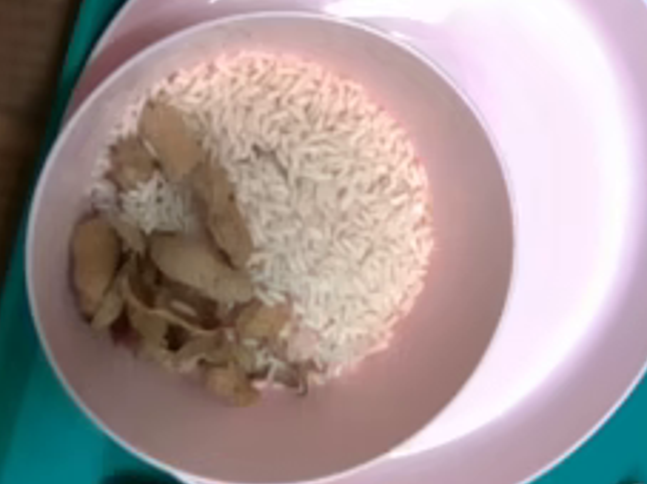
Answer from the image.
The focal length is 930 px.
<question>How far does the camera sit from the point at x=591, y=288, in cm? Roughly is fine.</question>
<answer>30 cm</answer>
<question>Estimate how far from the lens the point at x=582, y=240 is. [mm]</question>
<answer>293 mm</answer>
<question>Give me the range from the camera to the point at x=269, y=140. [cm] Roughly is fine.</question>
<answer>25 cm</answer>
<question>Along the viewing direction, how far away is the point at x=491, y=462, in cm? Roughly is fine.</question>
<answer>29 cm</answer>
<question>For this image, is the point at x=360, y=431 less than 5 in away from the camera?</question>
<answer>no</answer>
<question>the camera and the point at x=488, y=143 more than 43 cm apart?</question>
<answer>no</answer>
